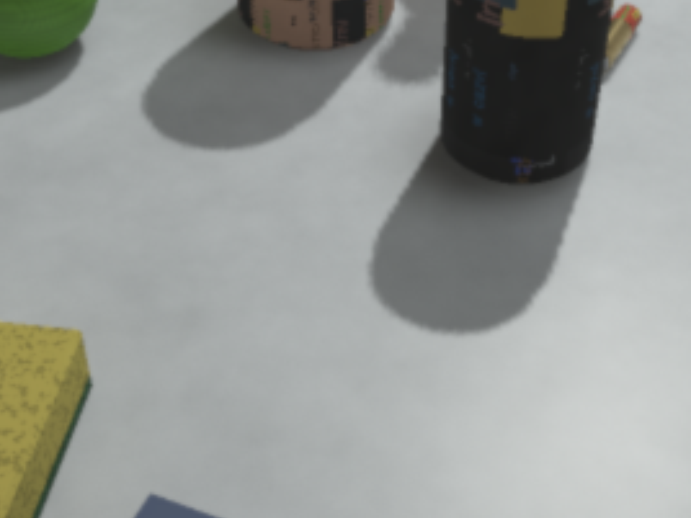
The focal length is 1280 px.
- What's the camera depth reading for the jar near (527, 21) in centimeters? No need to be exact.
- Maybe 52 centimeters.
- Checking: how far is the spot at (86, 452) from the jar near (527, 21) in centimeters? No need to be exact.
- ~24 centimeters
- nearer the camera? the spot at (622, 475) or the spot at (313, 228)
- Should be the spot at (622, 475).
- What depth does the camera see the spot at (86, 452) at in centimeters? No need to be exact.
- Close to 48 centimeters.
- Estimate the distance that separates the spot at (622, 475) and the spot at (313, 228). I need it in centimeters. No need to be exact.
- Estimated: 18 centimeters.
